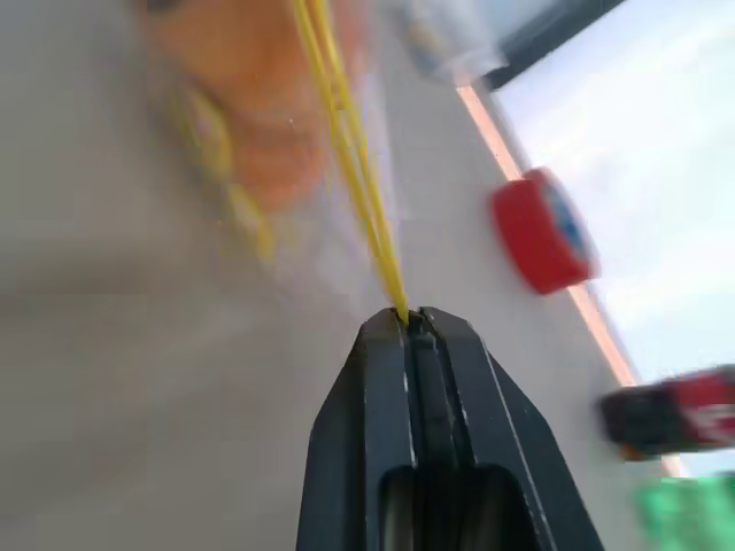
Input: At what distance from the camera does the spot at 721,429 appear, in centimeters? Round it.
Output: 35 centimeters
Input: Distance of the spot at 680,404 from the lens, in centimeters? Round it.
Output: 37 centimeters
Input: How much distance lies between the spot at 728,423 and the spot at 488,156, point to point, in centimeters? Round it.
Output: 30 centimeters
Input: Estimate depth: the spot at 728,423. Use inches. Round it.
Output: 14 inches
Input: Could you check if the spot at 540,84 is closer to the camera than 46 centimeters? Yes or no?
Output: no
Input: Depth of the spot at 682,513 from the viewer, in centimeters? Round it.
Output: 38 centimeters
